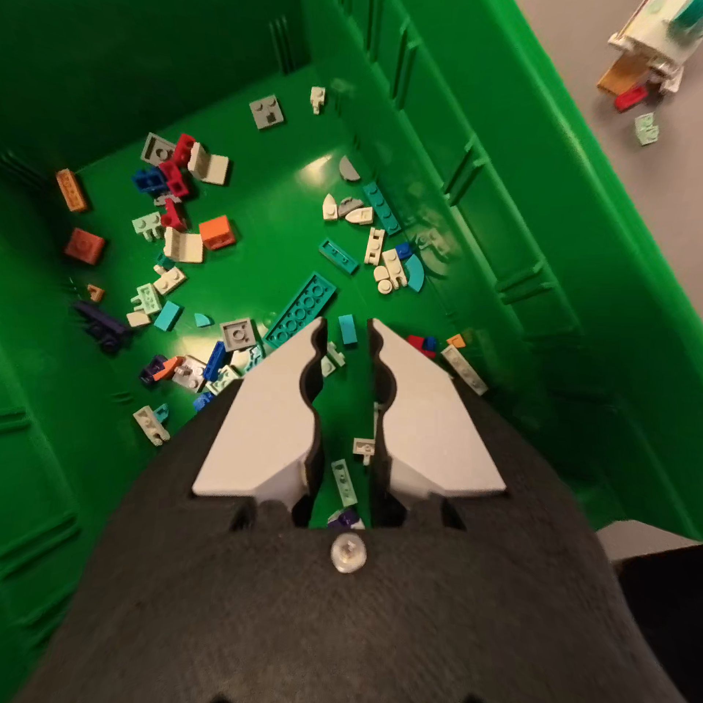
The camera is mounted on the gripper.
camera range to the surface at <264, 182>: 17.3 centimetres
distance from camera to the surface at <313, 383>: 9.3 centimetres
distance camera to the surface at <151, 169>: 16.1 centimetres
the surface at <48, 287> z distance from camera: 15.7 centimetres
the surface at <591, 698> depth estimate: 3.7 centimetres
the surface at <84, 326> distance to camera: 16.3 centimetres
